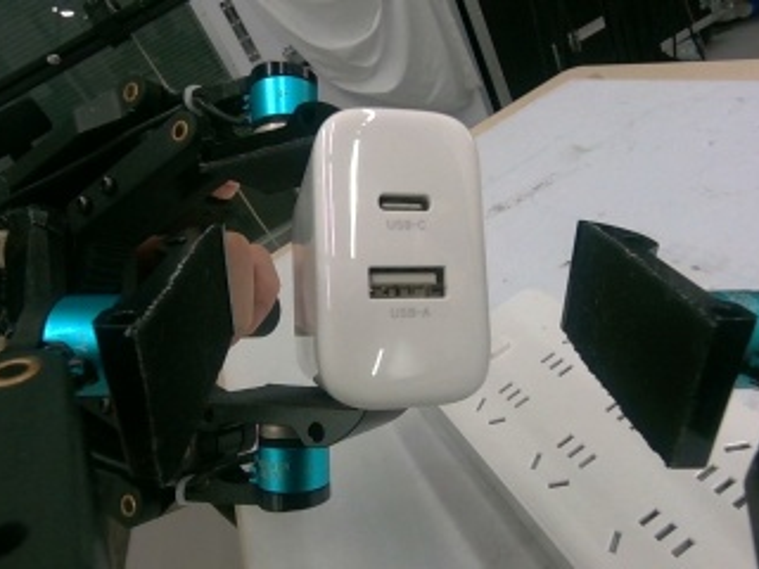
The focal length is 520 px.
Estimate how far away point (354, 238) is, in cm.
8.2
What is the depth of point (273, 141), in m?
0.106
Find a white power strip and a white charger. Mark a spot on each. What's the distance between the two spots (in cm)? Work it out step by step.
White power strip: at (556, 451), depth: about 20.5 cm
White charger: at (394, 257), depth: about 8.3 cm
Difference across the image: about 10.2 cm
Depth difference = 20.5 - 8.3 = 12.2 cm
Total distance = sqrt(difference across the image^2 + depth difference^2) = sqrt(10.2^2 + 12.2^2) = 15.9 cm
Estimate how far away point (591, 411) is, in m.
0.211
